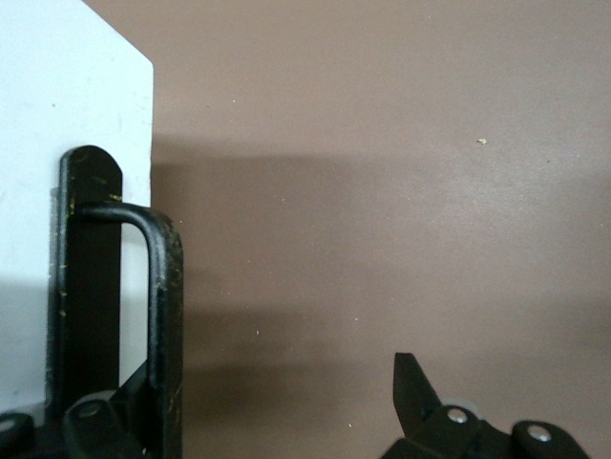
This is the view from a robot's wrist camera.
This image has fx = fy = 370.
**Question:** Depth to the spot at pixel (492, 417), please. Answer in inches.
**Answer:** 10.5

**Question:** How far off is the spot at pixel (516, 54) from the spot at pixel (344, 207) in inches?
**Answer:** 6.9

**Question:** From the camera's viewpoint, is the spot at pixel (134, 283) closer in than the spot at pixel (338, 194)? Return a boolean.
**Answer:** true

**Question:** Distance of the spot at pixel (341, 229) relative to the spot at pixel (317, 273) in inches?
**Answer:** 1.5

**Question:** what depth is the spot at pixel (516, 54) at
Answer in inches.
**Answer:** 11.0

